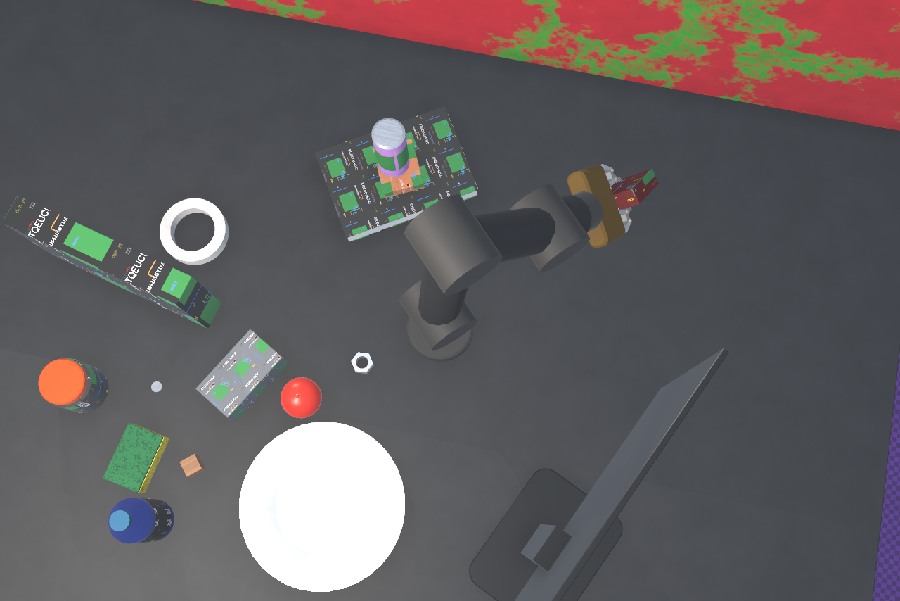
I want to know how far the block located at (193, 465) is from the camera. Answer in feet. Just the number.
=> 5.1
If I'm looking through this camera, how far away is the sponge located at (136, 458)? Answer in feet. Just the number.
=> 5.1
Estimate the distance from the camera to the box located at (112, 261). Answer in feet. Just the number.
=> 4.8
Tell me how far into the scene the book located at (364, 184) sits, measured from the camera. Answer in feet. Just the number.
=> 5.5
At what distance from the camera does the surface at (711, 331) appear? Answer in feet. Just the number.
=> 5.4
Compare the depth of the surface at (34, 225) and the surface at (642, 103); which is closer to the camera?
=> surface at (34, 225)
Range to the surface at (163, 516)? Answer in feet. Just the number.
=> 5.0
